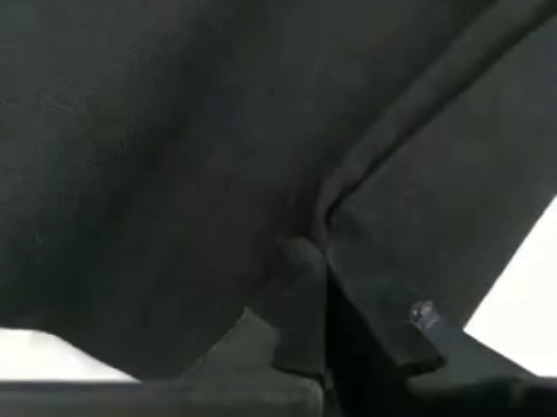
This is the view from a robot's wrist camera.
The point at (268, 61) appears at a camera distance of 0.13 m.
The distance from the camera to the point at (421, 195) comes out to 0.14 m.
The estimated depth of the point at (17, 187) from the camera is 0.12 m.
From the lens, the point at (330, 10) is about 0.14 m away.
